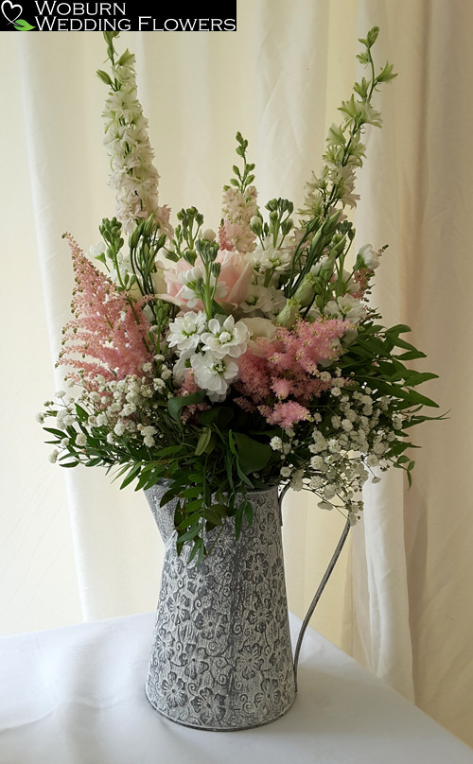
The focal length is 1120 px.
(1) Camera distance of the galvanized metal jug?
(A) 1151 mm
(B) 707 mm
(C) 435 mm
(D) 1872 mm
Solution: A
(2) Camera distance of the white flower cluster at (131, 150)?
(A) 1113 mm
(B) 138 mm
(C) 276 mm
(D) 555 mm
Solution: A
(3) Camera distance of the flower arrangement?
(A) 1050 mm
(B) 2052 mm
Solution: A
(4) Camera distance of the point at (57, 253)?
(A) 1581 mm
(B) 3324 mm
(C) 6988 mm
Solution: A
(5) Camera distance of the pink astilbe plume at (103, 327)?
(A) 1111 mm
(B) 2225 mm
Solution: A
